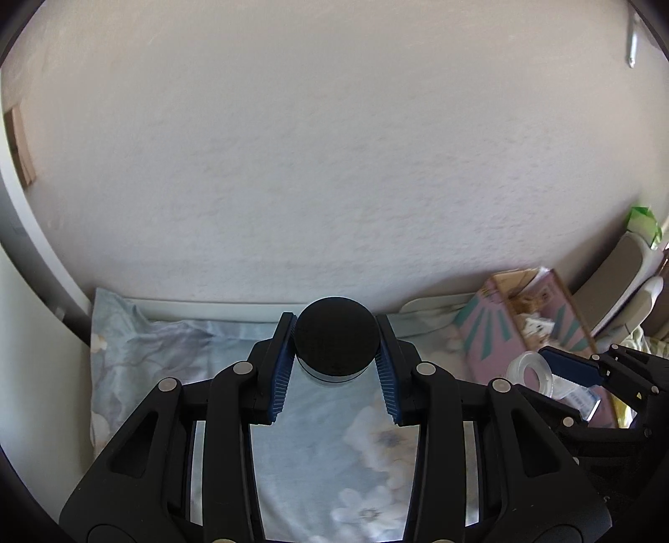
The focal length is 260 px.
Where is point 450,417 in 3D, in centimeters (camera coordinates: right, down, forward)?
(3.1, 4.3, 5.6)

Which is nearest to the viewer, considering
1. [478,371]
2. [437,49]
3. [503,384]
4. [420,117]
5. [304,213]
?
[503,384]

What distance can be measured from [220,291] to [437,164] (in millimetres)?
243

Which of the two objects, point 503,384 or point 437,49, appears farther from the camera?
point 437,49

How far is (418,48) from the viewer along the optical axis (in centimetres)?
11.8

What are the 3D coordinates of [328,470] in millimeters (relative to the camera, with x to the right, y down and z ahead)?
(-6, 217, 200)

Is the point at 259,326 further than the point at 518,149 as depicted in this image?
Yes

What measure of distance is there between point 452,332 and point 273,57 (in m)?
0.351

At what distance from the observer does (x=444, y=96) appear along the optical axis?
0.472 feet

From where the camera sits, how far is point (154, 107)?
11.9cm

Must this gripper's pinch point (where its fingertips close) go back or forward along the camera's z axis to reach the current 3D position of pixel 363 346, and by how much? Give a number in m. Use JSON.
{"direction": "back", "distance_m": 0.032}

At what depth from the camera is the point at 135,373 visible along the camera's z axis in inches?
8.77

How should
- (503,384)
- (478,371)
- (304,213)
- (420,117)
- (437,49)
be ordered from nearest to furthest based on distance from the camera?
1. (503,384)
2. (437,49)
3. (420,117)
4. (304,213)
5. (478,371)

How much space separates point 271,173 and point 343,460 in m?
0.279

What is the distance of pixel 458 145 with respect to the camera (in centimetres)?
17.4

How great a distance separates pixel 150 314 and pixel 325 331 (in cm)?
28.4

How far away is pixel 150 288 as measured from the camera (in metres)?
0.242

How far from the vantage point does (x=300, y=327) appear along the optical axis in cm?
10.4

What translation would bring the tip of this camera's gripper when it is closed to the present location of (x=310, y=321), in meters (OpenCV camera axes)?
(-0.010, -0.009, -0.025)

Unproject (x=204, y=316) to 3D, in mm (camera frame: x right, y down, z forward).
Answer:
(-155, 69, 276)

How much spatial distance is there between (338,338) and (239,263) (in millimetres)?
164

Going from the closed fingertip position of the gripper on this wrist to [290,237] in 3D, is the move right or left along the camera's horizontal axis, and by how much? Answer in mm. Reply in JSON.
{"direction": "left", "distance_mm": 38}

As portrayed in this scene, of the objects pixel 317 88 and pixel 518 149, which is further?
pixel 518 149

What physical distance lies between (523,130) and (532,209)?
0.366 feet

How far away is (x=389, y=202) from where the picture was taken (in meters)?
0.208

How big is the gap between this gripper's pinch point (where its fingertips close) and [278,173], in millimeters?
114

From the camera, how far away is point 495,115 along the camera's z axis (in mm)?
153
